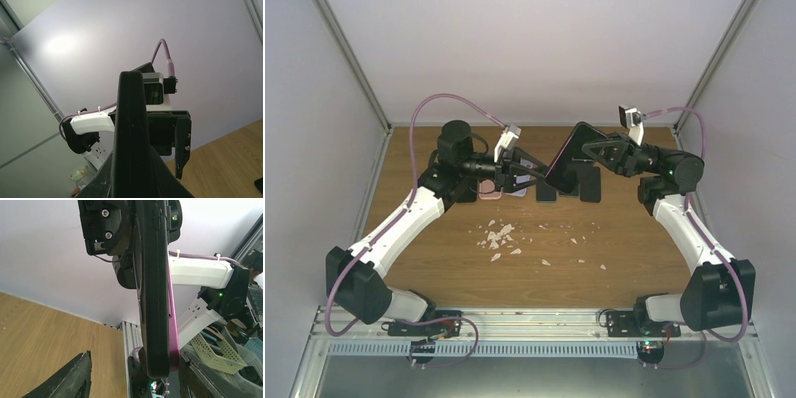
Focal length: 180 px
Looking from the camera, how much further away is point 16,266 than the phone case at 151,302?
Approximately 0.554m.
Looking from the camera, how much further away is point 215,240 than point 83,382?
Approximately 0.588m.
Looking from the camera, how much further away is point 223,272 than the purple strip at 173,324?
Approximately 0.262m.
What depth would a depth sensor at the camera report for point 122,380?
Approximately 0.548m.
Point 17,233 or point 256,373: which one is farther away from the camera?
Point 256,373.
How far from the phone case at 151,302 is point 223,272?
Approximately 0.324m.
